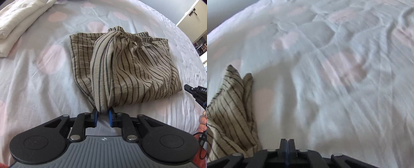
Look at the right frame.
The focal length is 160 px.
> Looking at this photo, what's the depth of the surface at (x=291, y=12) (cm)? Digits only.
48.5
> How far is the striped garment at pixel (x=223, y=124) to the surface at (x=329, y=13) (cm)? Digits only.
35.3
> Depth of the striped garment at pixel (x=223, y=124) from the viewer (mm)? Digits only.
214
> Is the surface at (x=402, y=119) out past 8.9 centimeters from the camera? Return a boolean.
True
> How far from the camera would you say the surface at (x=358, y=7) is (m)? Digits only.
0.354
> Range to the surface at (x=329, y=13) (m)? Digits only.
0.380
